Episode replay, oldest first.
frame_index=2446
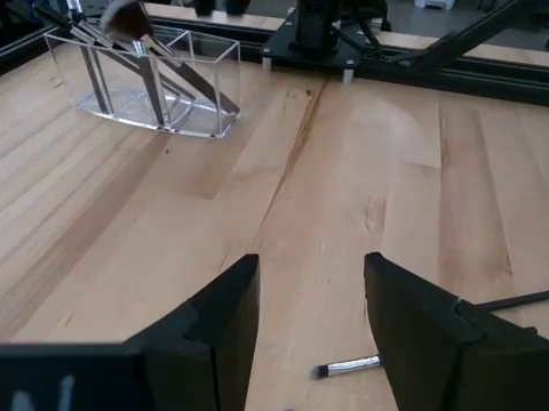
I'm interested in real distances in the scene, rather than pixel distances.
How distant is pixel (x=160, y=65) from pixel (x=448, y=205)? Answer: 28.5 cm.
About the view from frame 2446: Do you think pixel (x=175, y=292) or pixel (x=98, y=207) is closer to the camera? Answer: Pixel (x=175, y=292).
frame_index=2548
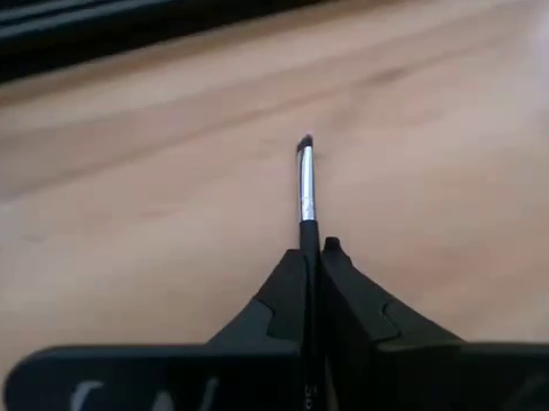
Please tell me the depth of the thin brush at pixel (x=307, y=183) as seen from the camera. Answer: 9.9 cm.
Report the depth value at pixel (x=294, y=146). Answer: 10.5 cm.
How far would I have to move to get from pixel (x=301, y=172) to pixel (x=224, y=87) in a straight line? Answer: 4.0 cm.
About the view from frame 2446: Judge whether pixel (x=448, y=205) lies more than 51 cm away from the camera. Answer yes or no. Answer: No.
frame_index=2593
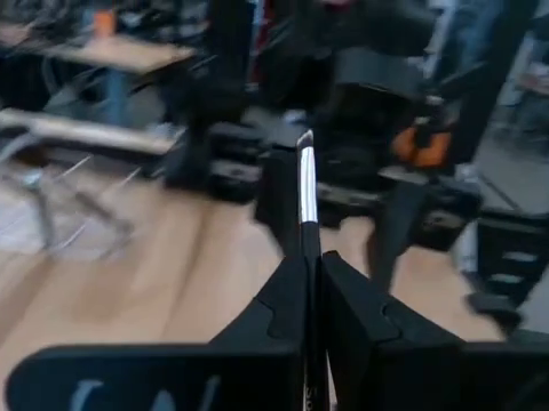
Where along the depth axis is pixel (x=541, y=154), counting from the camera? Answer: 416.6 cm.
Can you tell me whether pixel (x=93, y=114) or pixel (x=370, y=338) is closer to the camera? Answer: Pixel (x=370, y=338).
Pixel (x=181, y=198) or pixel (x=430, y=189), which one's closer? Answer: Pixel (x=430, y=189).
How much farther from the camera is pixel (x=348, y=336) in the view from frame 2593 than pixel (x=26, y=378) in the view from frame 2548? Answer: 4.2 cm.
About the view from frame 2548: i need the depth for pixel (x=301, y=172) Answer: 10.1 cm.
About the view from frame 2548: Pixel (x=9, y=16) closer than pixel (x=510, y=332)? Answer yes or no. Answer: No.
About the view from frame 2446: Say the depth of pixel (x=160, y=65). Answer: 34.3 cm.
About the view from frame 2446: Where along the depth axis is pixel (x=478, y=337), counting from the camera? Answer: 6.0 cm.
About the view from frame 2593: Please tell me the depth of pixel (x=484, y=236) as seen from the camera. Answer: 56.8 cm.
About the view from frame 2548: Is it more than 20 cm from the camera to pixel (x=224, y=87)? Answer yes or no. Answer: No.
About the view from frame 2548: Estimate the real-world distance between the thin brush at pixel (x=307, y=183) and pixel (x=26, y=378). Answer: 7.6 cm.
